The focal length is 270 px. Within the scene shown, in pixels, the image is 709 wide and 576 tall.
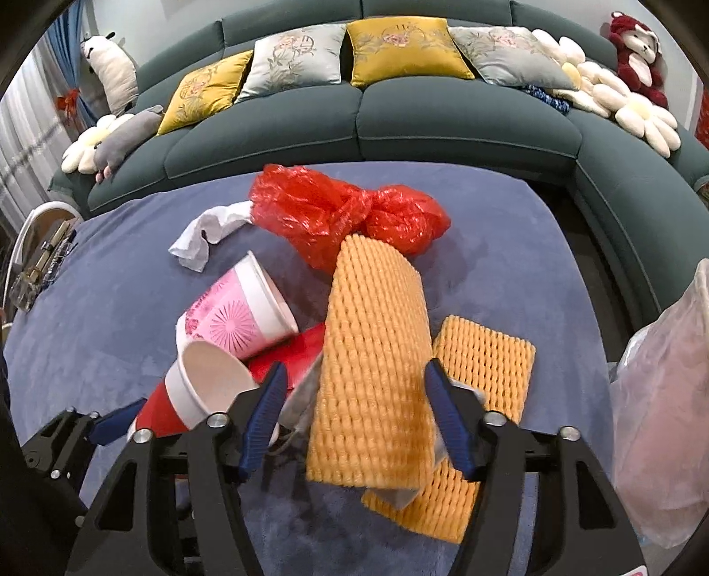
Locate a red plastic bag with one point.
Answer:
(336, 212)

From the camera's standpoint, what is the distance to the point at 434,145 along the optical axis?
0.642 meters

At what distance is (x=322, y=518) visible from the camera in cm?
12.0

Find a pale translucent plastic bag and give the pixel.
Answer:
[665, 398]

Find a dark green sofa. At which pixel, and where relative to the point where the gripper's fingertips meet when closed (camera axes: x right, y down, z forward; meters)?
(443, 119), offset (0.230, -0.510, 0.462)

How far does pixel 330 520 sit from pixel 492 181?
1.155ft

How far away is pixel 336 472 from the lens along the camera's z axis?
0.089 meters

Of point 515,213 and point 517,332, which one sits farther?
point 515,213

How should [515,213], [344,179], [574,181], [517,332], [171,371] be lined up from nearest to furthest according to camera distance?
[171,371] → [517,332] → [515,213] → [344,179] → [574,181]

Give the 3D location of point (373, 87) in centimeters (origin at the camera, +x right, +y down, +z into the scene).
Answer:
(5.5, -67.9, 69.8)

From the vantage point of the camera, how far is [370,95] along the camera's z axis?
665 mm

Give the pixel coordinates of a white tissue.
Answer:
(199, 239)

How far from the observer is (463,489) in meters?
0.103

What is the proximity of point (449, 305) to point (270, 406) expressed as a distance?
5.66 inches

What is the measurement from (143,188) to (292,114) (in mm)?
670

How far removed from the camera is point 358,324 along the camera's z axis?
12.9 cm

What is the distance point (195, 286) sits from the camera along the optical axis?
233 mm

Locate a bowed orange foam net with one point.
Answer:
(372, 354)

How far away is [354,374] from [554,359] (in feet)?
0.483

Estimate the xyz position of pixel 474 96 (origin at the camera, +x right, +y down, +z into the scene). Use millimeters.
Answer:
(347, -589, 587)

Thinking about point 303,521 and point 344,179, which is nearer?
point 303,521

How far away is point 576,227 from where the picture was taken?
0.779m
